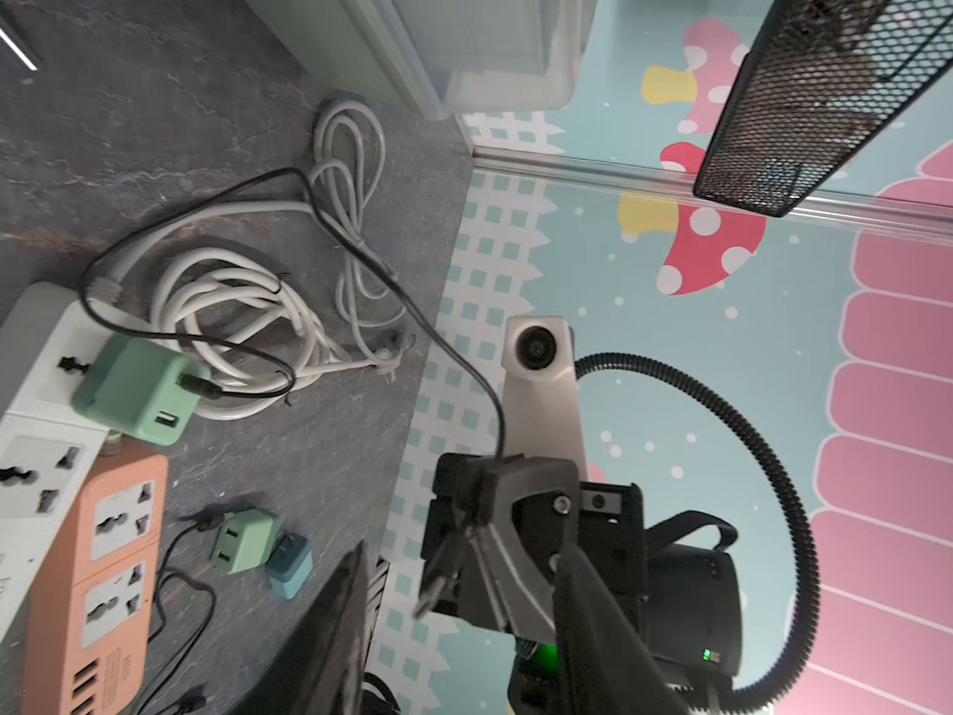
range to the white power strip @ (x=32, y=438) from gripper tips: 8.7in.
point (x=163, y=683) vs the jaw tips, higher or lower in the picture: Lower.
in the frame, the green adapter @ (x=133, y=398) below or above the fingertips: Above.
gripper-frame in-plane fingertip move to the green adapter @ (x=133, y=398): Left by 6.0in and down by 1.2in.
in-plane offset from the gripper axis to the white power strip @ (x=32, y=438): Left by 7.7in and down by 1.6in.
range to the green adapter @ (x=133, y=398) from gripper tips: 7.4in.
